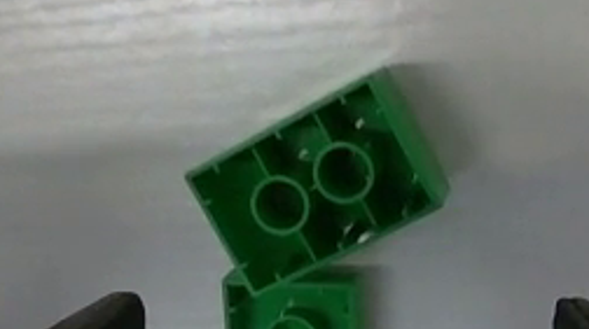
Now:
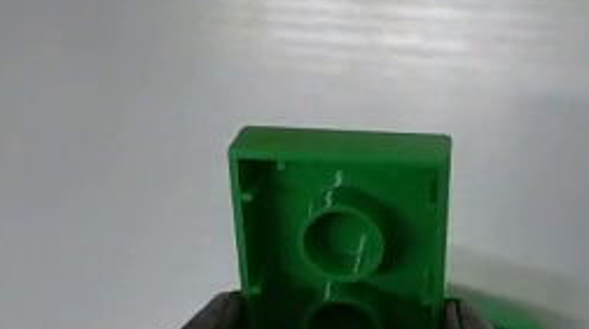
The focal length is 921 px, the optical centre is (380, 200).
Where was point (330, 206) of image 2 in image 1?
moved
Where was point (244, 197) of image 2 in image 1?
moved
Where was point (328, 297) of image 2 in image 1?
moved
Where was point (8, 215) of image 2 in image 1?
out of view
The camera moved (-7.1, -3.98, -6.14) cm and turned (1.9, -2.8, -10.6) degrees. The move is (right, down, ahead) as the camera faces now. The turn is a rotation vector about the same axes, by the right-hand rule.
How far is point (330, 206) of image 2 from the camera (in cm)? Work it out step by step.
In image 1: it moved, so can't triangulate
Depth ≈ 12.6 cm
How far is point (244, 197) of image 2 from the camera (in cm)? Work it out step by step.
In image 1: it moved, so can't triangulate
Depth ≈ 12.9 cm
